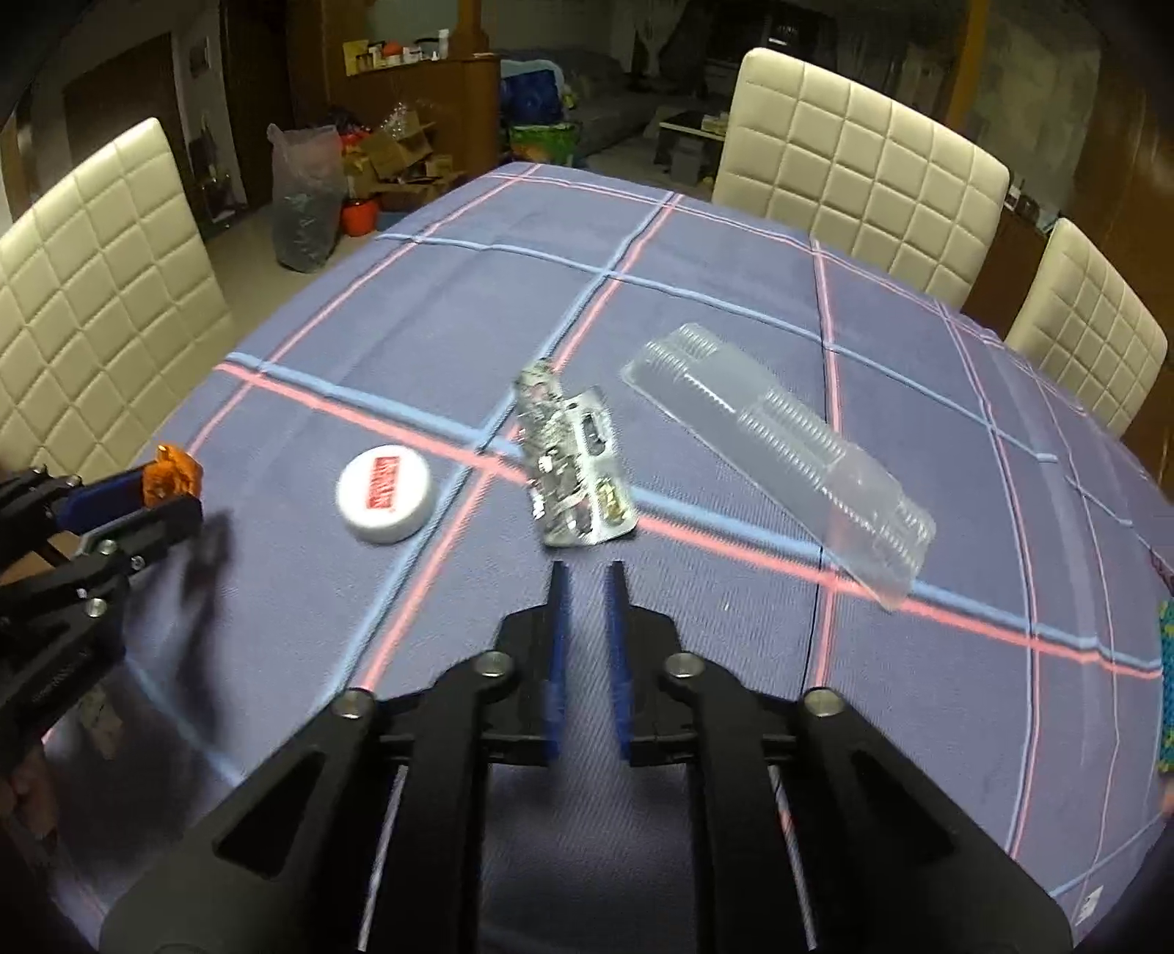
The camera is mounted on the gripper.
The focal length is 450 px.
**Question:** To grasp the foil packet, what opening width is needed in millimeters? A rough figure will do. Number only.
**Answer:** 38

**Question:** Distance of the white round cap at (385, 494) relative to the foil packet at (580, 494) in millimeters? A rough figure will do. Number only.
**Answer:** 74

